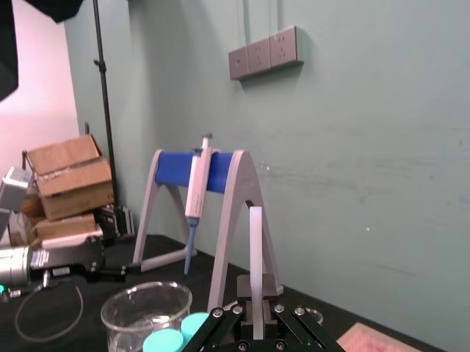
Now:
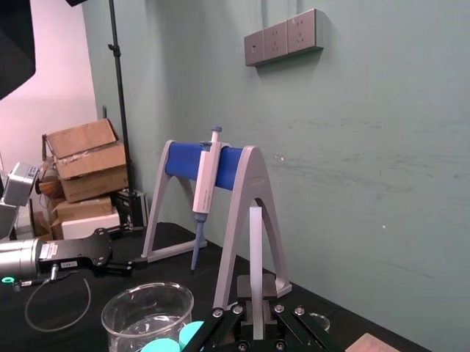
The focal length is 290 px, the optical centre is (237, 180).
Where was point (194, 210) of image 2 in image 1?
[186, 214]
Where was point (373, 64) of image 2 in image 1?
[350, 75]
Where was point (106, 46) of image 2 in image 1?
[91, 62]
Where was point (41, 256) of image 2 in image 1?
[32, 263]
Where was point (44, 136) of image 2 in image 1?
[24, 152]
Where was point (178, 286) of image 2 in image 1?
[175, 285]
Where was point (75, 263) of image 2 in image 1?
[67, 270]
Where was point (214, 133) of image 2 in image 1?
[205, 139]
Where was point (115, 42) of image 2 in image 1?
[101, 58]
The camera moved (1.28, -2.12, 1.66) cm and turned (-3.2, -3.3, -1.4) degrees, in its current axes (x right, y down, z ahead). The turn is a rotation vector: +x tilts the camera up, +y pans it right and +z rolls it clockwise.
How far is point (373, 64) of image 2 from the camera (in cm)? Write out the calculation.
In image 1: (350, 75)
Lens distortion: small
Corrected for the turn = (350, 75) rotated by (3.2, 3.3, 1.4) degrees = (375, 57)
Parallax in y = 57 - 64 = -7 px, too small to triangulate
Estimated depth ≈ 63.4 cm
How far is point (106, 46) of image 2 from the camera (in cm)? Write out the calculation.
In image 1: (91, 62)
Lens distortion: small
Corrected for the turn = (91, 62) rotated by (3.2, 3.3, 1.4) degrees = (111, 43)
Parallax in x = 111 - 106 = 5 px, too small to triangulate
Estimated depth ≈ 200.2 cm
